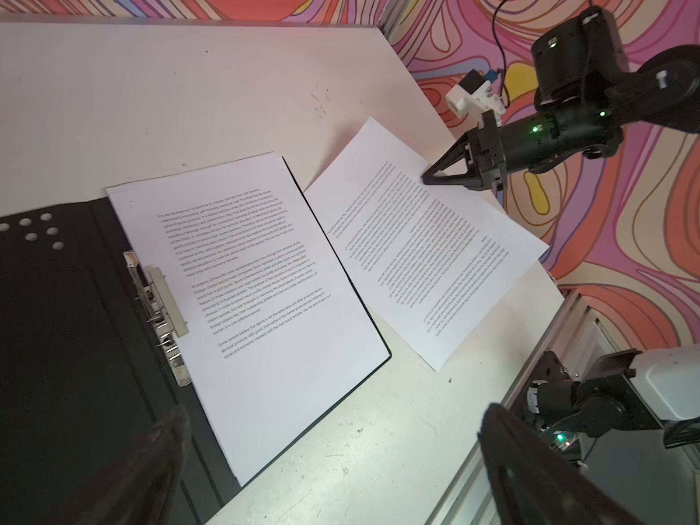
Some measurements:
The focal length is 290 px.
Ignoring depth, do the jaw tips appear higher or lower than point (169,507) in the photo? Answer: higher
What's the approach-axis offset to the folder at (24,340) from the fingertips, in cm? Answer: 12.9 centimetres
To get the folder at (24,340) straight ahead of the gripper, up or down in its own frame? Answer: down
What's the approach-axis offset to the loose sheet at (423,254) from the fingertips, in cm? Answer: 32.3 centimetres
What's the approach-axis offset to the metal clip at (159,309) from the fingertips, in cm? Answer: 17.8 centimetres
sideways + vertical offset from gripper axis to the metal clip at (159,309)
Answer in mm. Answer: 167 millimetres to the left / 84 millimetres down
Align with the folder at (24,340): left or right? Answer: left
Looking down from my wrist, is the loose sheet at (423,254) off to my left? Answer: no
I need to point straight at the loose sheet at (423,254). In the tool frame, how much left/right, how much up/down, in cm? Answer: 13.7 centimetres to the right / 10.0 centimetres down
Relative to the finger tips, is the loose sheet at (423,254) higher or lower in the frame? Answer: higher
